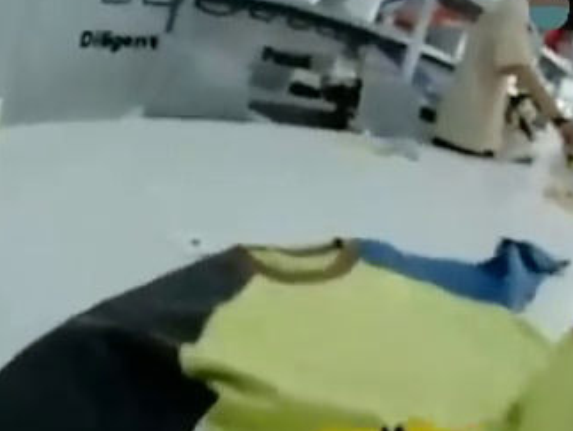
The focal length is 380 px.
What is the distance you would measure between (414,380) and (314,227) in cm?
25.4

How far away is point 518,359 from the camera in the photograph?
0.273 meters

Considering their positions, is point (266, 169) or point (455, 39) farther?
point (455, 39)

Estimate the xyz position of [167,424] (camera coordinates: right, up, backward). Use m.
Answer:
(-0.076, -0.114, -0.187)

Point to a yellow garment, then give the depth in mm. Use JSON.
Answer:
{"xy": [380, 355], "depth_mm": 267}

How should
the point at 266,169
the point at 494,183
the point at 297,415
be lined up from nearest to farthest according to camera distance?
the point at 297,415, the point at 266,169, the point at 494,183

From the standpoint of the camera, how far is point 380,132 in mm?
2342

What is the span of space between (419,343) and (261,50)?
2.643 metres

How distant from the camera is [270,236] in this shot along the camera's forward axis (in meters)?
0.427

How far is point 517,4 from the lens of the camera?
114.4cm

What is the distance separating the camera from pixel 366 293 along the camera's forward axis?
0.345m

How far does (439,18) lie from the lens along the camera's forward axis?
2790 mm

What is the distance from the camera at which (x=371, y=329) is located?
29.6 centimetres

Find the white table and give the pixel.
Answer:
(61, 195)

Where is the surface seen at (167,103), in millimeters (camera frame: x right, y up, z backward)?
(-599, 540, -1728)

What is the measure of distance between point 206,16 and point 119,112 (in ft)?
2.728

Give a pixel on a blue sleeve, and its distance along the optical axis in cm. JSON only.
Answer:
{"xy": [478, 272], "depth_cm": 42.7}

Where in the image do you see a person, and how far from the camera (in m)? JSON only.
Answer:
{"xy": [495, 71], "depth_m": 1.252}

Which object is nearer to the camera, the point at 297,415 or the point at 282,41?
the point at 297,415

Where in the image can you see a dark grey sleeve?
(61,426)

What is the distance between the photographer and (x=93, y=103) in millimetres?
2175

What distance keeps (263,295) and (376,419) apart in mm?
151
